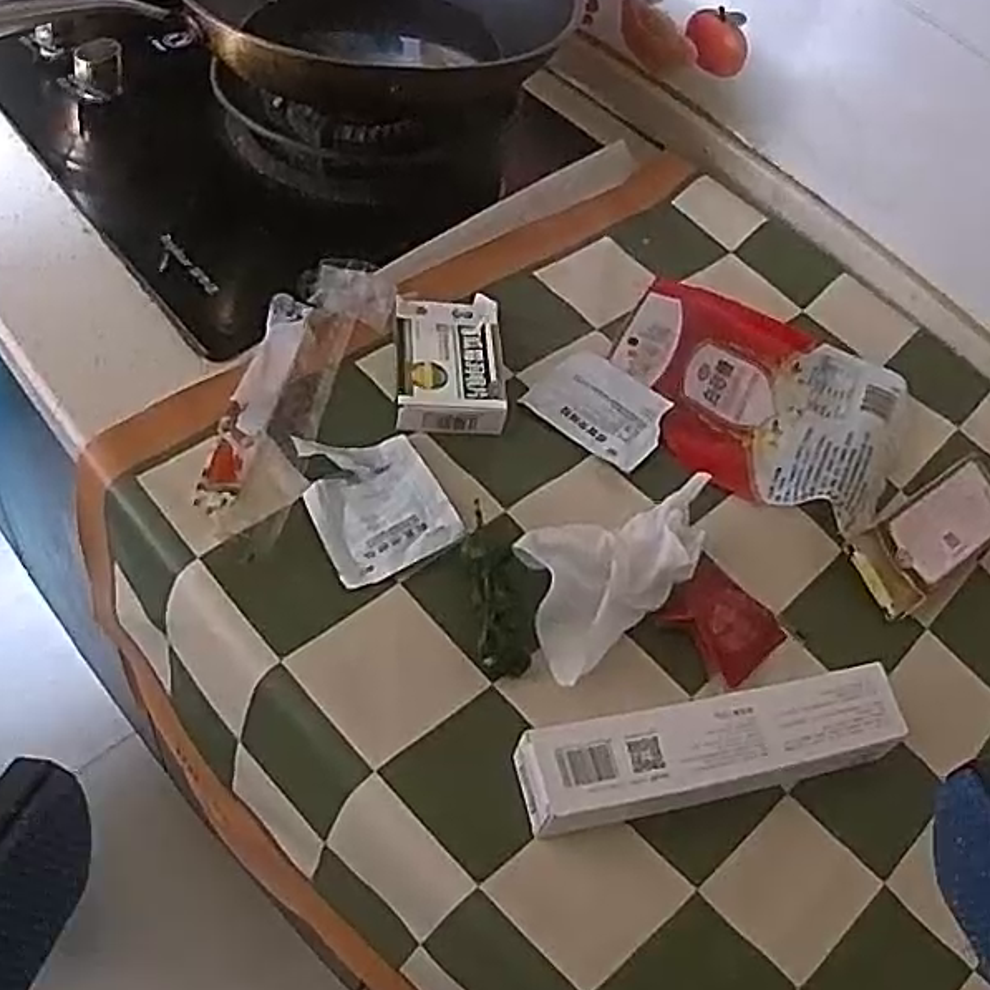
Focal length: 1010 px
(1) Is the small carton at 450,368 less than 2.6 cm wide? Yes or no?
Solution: No.
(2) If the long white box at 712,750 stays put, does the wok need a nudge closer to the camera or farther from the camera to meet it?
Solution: Closer.
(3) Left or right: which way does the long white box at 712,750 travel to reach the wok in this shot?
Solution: Left.
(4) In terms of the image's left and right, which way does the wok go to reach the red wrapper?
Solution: Right.
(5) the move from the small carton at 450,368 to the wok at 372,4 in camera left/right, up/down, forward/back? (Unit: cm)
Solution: 7 cm left, then 32 cm up, then 16 cm forward.
